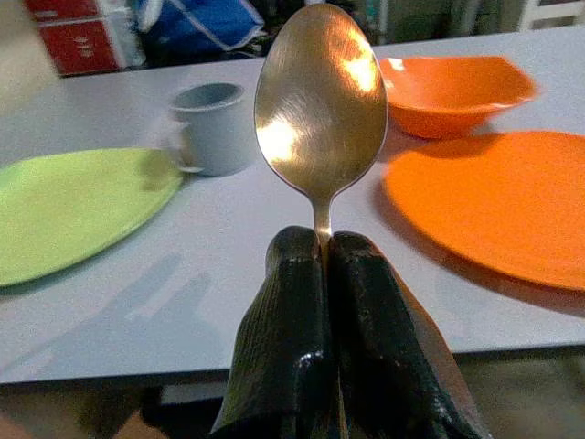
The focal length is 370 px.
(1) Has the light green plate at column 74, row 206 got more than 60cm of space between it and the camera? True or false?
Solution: false
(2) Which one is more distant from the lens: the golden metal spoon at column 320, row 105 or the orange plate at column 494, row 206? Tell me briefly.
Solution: Looks like the orange plate.
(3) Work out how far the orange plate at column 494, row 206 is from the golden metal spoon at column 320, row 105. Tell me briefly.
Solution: Best guess: 25.8cm.
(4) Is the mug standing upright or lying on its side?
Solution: Standing upright
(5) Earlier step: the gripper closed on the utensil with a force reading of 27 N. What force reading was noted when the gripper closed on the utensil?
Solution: The force reading was 27 N.
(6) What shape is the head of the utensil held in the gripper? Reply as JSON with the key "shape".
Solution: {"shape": "oval"}
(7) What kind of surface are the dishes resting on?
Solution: A pale tabletop
